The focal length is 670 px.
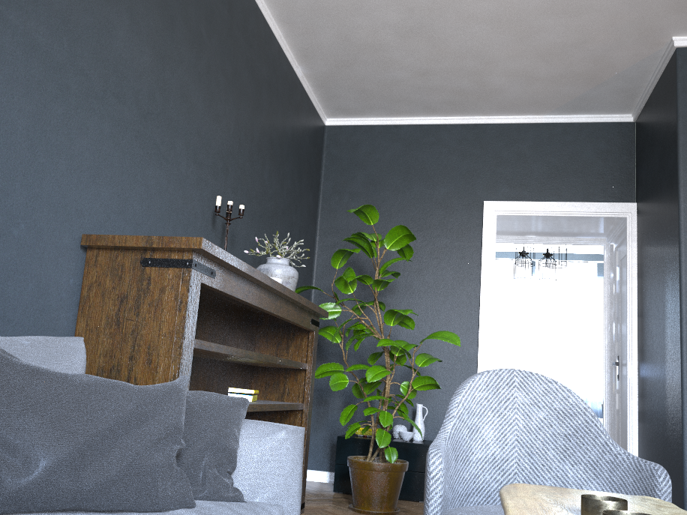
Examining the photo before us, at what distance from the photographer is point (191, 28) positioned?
3153 millimetres

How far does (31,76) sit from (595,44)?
3.50m

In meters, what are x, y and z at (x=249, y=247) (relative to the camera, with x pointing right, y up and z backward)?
(-0.57, 0.06, -4.01)

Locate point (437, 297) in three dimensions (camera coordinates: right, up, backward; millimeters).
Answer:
(745, -321, -5266)

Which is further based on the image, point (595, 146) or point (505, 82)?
point (595, 146)

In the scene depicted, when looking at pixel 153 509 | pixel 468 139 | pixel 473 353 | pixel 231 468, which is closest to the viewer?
pixel 153 509

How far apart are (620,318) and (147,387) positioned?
502 cm

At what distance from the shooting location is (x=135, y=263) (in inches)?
90.0

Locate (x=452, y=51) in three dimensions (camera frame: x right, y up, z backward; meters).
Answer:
(0.73, 1.38, -4.50)

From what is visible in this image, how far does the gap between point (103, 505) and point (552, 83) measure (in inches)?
174

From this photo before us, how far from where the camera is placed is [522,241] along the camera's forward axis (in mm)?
6164

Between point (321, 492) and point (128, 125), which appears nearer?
point (128, 125)

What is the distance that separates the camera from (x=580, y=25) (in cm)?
410

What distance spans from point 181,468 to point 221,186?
86.6 inches

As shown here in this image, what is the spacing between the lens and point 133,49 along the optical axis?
2643 millimetres

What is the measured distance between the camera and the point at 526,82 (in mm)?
4852

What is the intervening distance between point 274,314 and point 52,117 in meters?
1.38

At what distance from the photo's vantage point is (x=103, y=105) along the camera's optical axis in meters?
2.45

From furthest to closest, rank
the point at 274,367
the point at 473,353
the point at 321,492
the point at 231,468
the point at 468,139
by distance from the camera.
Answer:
the point at 468,139
the point at 473,353
the point at 321,492
the point at 274,367
the point at 231,468

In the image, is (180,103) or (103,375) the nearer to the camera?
(103,375)

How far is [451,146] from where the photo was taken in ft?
18.1

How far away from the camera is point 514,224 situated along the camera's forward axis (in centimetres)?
577

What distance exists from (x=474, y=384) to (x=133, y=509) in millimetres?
1071
